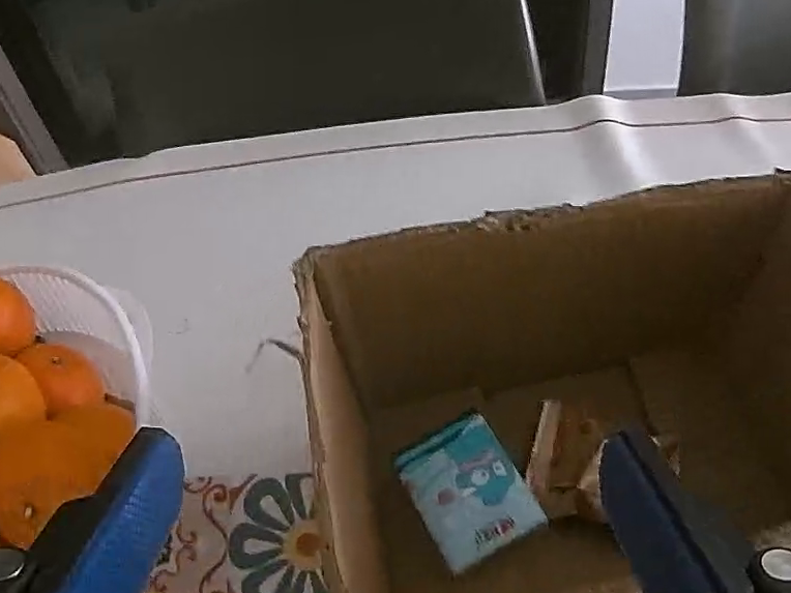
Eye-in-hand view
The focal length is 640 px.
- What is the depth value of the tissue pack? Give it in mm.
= 290
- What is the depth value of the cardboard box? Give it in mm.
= 350
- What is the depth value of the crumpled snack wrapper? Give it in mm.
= 304
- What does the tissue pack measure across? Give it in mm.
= 52
